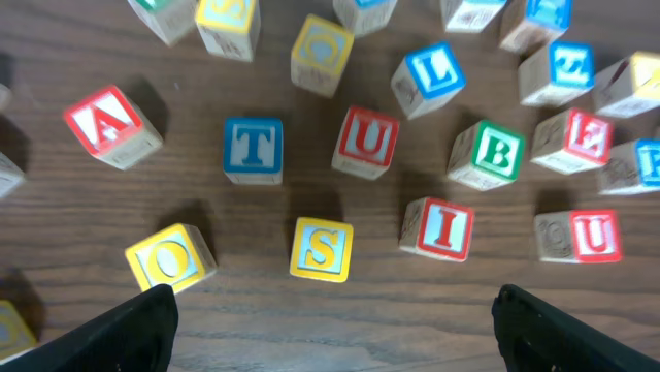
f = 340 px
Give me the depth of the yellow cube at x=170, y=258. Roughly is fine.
16 cm
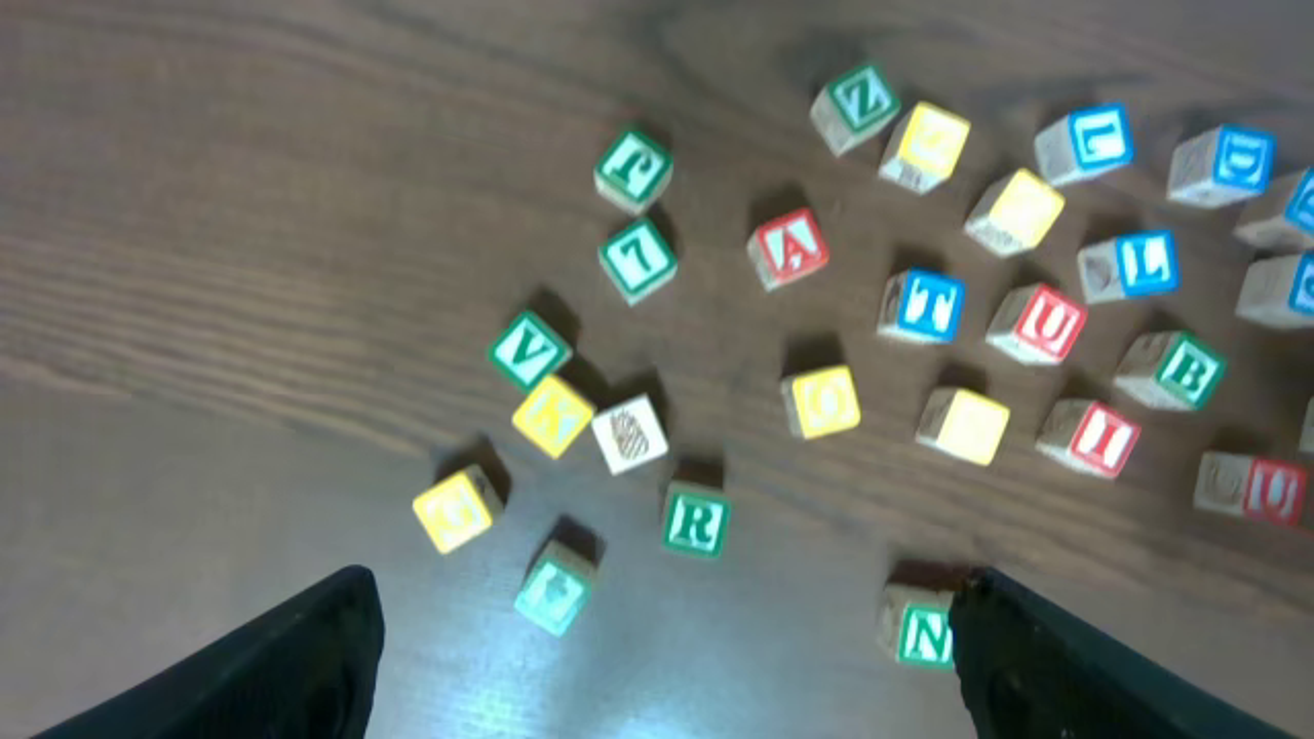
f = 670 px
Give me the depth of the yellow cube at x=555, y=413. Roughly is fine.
33 cm
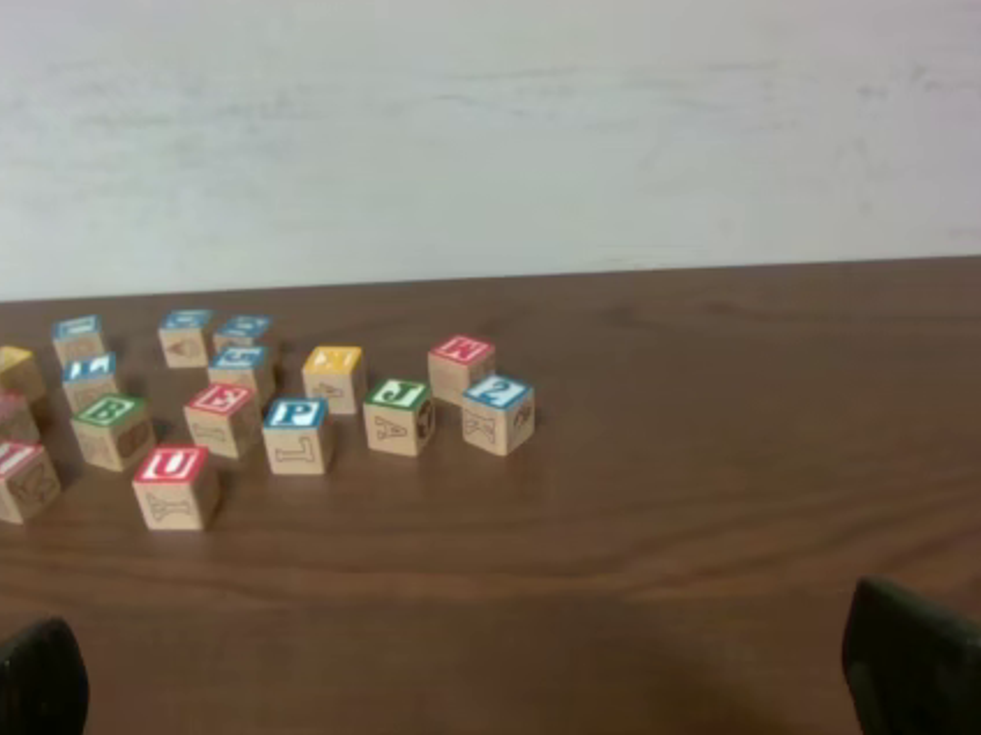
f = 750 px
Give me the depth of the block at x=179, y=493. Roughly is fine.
36 cm
